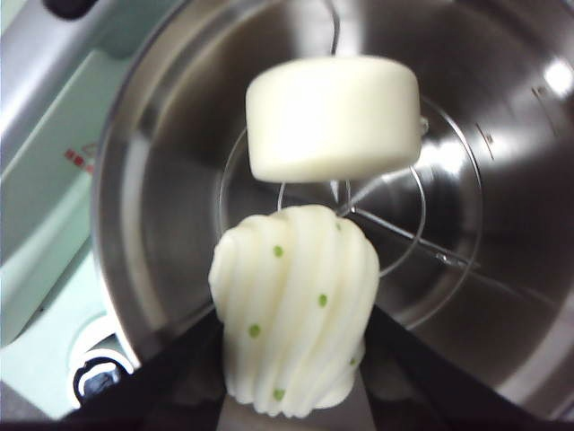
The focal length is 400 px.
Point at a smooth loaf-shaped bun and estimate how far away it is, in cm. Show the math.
Location: (334, 118)
Edge pixels: (247, 123), (421, 115)
Size in the image = sqrt((421 - 247)**2 + (123 - 115)**2) = 174 px
Actual size ~ 5.9 cm
Depth = focal length * actual size / size in the image = 400 * 5.9 / 174 = 13.6 cm
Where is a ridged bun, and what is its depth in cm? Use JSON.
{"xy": [295, 306], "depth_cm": 9.1}
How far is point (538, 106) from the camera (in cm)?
12.7
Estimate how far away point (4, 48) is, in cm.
12.9
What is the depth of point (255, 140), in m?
0.14
